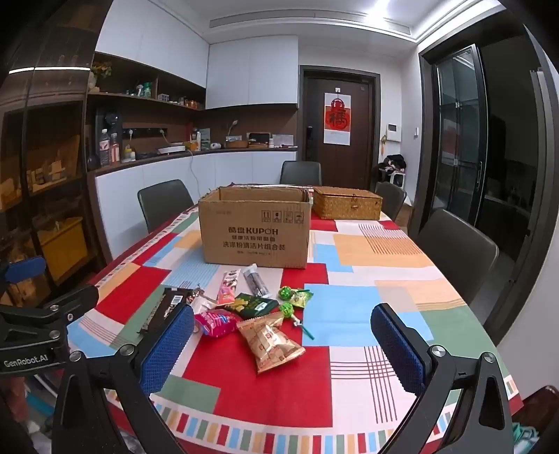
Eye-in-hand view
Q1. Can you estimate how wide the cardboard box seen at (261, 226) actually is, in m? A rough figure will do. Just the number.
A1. 0.23

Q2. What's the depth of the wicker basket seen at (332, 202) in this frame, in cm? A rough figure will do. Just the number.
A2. 76

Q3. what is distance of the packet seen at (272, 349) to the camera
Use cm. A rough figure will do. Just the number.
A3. 25

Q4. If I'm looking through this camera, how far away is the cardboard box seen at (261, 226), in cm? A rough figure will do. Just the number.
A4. 43

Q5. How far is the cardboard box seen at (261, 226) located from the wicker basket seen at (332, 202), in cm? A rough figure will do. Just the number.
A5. 42

